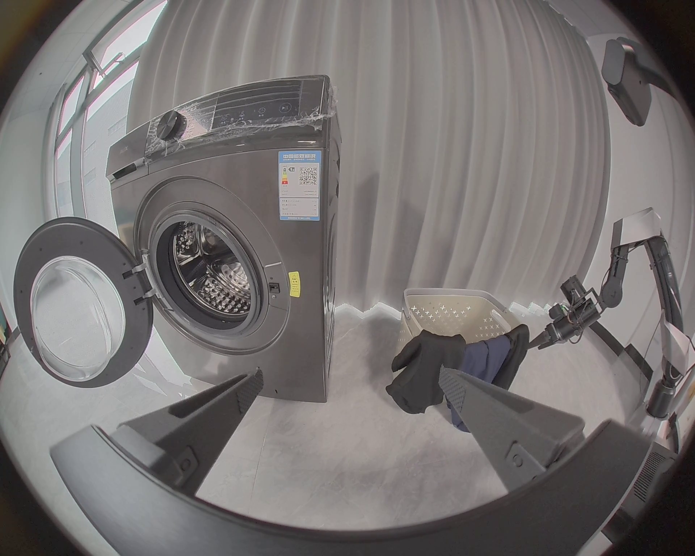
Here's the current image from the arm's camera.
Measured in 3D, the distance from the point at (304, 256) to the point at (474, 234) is 92.7 centimetres.
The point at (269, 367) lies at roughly 46.2 centimetres from the camera.
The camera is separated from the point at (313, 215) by 28.5 centimetres.
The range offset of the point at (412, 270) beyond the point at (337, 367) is 18.5 centimetres.
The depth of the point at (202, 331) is 42.1 centimetres.
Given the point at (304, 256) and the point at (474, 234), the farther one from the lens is the point at (474, 234).
